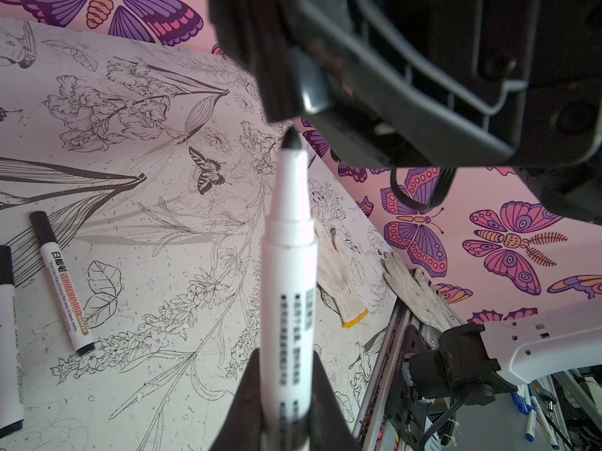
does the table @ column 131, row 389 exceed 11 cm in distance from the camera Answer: yes
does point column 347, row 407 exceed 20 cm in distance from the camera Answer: yes
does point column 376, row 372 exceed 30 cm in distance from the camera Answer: yes
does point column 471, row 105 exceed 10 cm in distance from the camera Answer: no
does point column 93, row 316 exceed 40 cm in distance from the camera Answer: no
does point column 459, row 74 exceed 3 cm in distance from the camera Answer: yes
